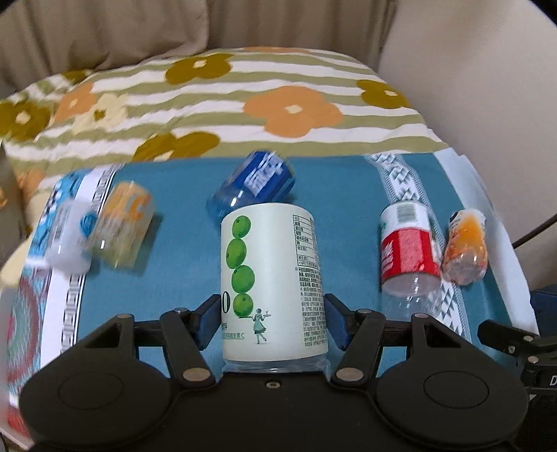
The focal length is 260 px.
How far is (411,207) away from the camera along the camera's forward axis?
0.247m

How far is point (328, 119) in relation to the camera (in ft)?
2.247

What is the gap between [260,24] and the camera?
0.926 metres

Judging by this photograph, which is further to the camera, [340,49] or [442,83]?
[340,49]

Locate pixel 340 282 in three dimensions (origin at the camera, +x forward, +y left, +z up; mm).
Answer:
(264, -70, -43)

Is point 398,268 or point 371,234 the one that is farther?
point 371,234

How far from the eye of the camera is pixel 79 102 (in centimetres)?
72.7

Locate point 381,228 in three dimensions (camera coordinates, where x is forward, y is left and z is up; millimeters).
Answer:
(270, -120, 14)

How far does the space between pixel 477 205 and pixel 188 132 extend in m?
0.682

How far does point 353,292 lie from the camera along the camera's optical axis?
0.853 feet

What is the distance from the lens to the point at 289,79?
78.1cm

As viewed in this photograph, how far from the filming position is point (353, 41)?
3.337ft

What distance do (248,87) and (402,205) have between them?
2.329 feet

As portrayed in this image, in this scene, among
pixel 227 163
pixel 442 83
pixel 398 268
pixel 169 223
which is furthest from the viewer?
pixel 442 83

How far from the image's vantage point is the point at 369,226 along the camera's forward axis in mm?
300

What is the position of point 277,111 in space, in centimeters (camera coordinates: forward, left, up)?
(69.0, -1.2, 38.0)

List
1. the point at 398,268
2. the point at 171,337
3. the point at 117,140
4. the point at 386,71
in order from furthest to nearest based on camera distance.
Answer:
the point at 386,71 > the point at 117,140 > the point at 398,268 > the point at 171,337

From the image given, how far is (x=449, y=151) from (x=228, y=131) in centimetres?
52.8

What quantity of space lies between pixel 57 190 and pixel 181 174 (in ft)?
0.731

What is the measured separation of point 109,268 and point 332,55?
1.247 meters

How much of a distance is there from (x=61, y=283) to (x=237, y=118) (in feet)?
1.986

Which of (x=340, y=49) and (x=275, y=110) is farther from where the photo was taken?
(x=340, y=49)

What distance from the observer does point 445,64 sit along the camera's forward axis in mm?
640
